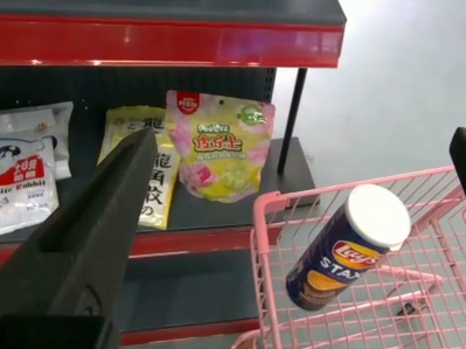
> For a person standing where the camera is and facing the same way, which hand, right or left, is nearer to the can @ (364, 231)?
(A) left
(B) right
B
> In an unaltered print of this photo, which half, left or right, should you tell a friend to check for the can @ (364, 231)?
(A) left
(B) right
B
